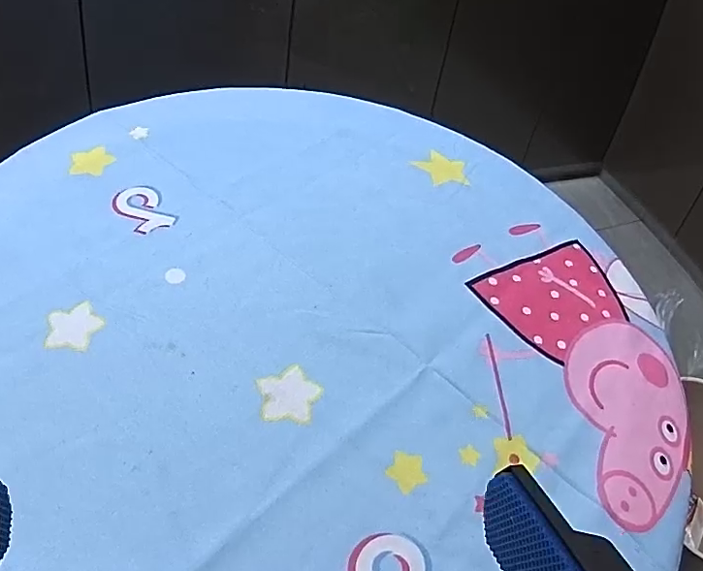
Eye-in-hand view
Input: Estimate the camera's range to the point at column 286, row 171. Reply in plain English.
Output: The depth of the point at column 286, row 171 is 460 mm.
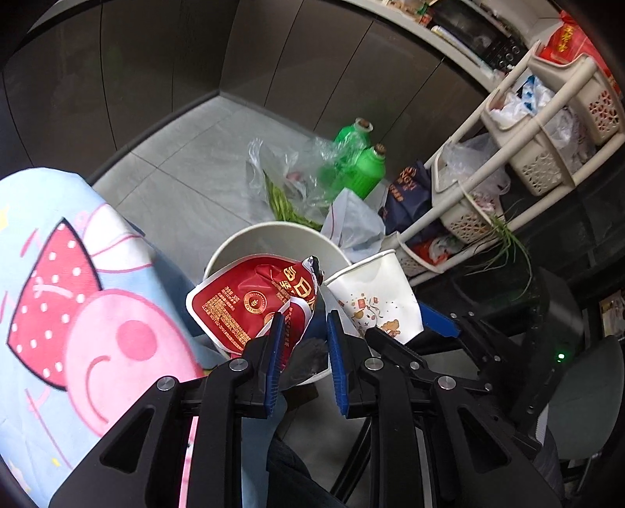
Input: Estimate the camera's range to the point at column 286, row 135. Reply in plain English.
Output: The depth of the point at column 286, row 135 is 1070 mm.
